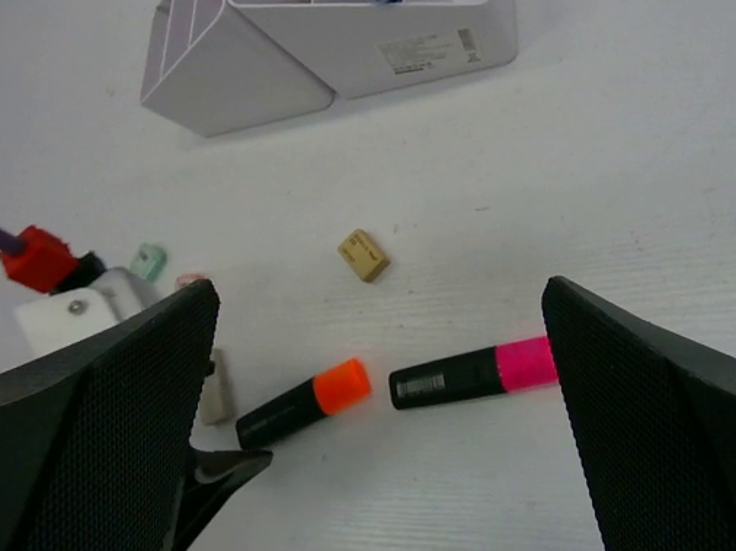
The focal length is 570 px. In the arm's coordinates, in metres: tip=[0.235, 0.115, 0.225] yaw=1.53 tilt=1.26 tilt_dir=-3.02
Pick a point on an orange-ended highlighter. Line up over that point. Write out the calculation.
Orange-ended highlighter: pixel (342, 385)
Going straight down, the gripper lands at: (555, 354)
Error right in the image: about -0.132 m
Error up in the image: about -0.015 m
Image right, in the arm's axes = (cos(yaw), sin(yaw)) = (cos(1.53), sin(1.53)) = (0.041, 0.999)
Image up, in the arm's axes = (-sin(yaw), cos(yaw)) = (-0.999, 0.041)
Move = error right * image right + error up * image up = -0.132 * (0.041, 0.999) + (-0.015) * (-0.999, 0.041) = (0.010, -0.132) m
Target = tip + move = (0.235, 0.115) + (0.010, -0.132) = (0.245, -0.017) m
Length of the move = sqrt(0.010^2 + (-0.132)^2) = 0.132 m
Lined up to begin with (within 0.02 m)? 0.132 >= 0.02, so no
